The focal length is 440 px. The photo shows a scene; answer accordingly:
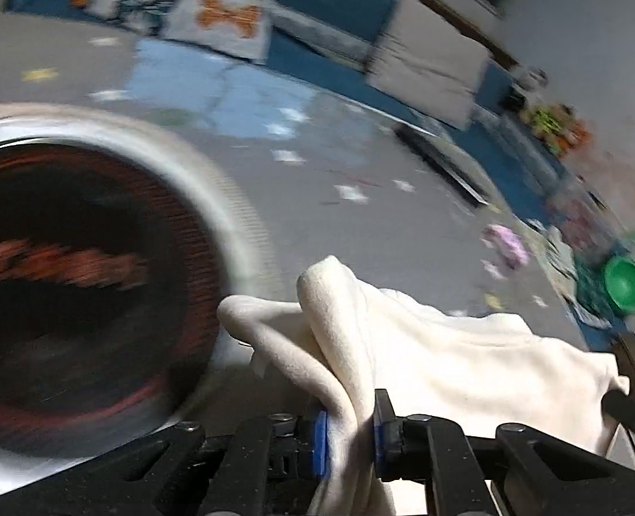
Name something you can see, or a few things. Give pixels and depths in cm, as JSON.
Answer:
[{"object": "cream garment", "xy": [452, 368], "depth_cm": 19.9}, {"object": "round black hotplate", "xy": [39, 275], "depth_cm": 21.2}, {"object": "grey star-patterned table", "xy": [324, 159], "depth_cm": 44.2}]

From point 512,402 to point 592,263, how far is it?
69.60 inches

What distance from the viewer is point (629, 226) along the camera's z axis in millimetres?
1674

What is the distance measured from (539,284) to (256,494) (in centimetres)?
56.6

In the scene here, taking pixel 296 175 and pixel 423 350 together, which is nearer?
pixel 423 350

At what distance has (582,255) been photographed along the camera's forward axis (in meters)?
1.630

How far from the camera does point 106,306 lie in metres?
0.225

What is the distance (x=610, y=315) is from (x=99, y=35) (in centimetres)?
181.4

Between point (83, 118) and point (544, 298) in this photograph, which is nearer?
point (83, 118)

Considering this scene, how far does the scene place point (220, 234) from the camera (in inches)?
11.97

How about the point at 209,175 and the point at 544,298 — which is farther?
the point at 544,298

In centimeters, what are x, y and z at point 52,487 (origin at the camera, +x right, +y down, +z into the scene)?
(-4.9, 4.0, 5.8)

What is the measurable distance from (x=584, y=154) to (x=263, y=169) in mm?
2204

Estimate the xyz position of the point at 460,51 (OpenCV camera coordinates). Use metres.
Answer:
(0.680, -1.035, 1.872)

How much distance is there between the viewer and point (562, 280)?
4.610ft

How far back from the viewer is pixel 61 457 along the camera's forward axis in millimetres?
157

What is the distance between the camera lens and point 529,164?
1.994m

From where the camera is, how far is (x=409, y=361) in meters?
0.189
